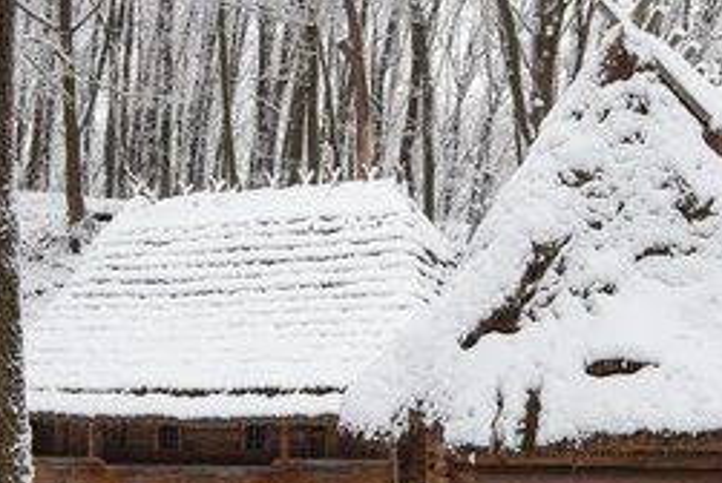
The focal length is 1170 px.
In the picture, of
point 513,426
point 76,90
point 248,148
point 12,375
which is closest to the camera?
point 12,375

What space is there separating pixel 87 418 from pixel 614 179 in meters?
9.00

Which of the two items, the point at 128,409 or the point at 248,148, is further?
the point at 248,148

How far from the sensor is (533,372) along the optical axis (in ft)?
36.6

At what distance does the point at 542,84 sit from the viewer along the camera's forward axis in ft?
67.8

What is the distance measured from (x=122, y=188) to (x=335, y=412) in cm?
2258

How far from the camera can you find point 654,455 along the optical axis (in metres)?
11.4

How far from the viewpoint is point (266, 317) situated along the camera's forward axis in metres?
17.7

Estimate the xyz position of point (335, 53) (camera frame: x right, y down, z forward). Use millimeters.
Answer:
(-752, -5336, 33231)

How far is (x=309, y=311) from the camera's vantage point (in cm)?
1748

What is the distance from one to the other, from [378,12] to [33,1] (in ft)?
35.4

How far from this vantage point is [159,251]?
2001 centimetres

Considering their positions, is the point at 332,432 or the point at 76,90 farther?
the point at 76,90

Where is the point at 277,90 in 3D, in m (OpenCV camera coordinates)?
(-2.67, -4.80, 37.17)

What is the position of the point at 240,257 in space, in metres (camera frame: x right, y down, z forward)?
(-1.99, 0.26, 19.13)

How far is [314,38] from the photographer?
26.1 meters

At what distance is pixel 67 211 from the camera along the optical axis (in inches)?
1168

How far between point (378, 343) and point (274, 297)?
2.35 m

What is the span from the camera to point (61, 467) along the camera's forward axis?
18.1 metres

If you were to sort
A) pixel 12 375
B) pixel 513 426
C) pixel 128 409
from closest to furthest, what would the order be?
pixel 12 375 → pixel 513 426 → pixel 128 409

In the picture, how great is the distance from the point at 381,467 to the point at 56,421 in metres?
5.17

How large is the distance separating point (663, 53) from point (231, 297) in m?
8.17
